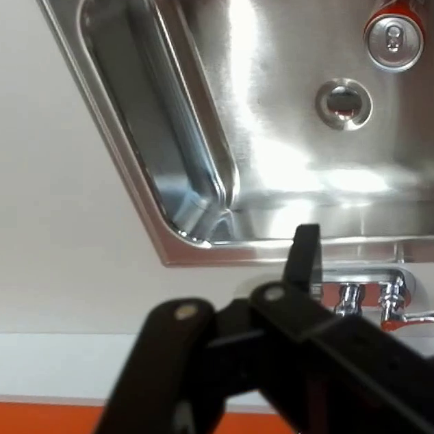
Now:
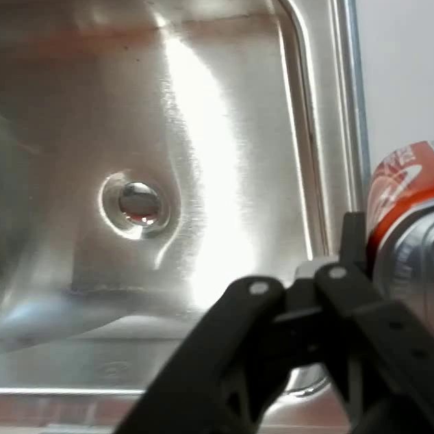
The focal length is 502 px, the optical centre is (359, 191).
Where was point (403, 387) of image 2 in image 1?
on the gripper
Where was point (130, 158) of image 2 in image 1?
[340, 67]
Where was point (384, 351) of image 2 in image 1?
on the gripper
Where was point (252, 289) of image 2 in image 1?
on the gripper
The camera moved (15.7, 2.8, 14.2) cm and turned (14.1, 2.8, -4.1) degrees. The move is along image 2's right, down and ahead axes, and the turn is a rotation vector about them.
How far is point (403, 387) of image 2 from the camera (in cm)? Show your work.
In image 1: it moves with the camera, so can't triangulate
Estimated depth ~ 8.0 cm
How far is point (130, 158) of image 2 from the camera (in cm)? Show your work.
In image 1: (340, 67)
Lens distortion: small
Corrected for the turn = (340, 67) rotated by (-14.1, -2.8, 4.1) degrees = (321, 191)
Parallax in x = 321 - 130 = 191 px
Pixels from centre = 321 - 359 = -38 px
Depth = (focal length * move right - pixels from centre * move ahead) / parallax = (502 * 15.7 - (-38) * 14.2) / 191 = (7881.4 - (-539.6)) / 191 = 8421 / 191 = 44.1 cm
